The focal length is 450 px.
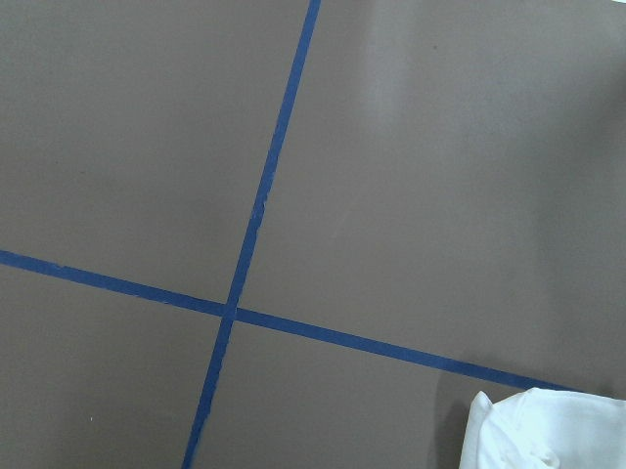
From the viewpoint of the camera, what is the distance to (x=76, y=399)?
0.325 metres

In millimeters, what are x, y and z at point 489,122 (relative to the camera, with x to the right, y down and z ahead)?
(162, -106, 420)

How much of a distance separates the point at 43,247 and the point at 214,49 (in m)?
0.218

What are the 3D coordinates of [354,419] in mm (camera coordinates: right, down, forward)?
(31, 139, 345)

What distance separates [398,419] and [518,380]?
106 millimetres

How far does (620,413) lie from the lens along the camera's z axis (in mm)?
371

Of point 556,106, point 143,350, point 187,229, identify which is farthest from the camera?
point 556,106

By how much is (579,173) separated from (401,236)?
0.185 metres

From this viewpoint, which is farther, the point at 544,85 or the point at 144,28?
the point at 544,85

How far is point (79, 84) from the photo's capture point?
380mm

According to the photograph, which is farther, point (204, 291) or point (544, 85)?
point (544, 85)

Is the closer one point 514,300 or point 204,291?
point 204,291

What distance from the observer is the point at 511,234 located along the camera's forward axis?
39.6cm

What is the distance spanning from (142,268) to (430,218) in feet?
0.785

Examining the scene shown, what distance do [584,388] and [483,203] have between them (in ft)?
0.568

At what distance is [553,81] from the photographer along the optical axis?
439mm

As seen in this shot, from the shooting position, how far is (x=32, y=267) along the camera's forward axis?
341 millimetres

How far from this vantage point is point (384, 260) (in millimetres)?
377

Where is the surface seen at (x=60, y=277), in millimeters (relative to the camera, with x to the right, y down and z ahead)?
(-191, 31, 342)

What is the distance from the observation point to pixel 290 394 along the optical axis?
1.127 feet

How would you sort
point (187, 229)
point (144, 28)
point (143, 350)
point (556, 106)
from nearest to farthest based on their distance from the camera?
1. point (143, 350)
2. point (187, 229)
3. point (144, 28)
4. point (556, 106)

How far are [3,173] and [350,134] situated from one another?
0.282m

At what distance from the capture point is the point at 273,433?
0.336 metres
